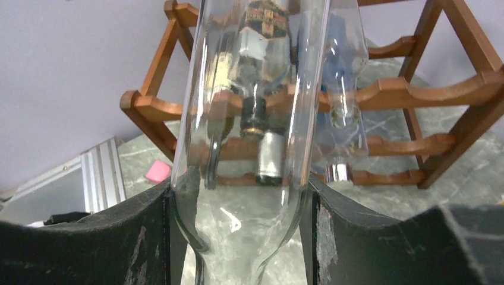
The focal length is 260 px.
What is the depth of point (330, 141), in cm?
31.7
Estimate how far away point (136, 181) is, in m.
0.57
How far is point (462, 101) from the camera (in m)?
0.27
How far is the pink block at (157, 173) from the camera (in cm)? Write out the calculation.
True span ≈ 4.4 cm
Edge pixels: (153, 181), (165, 163)
Span in pixels = √((165 − 153)² + (181 − 163)²) = 22 px
Distance = focal length × true span ÷ span in pixels = 260 × 4.4 ÷ 22 = 52.0 cm
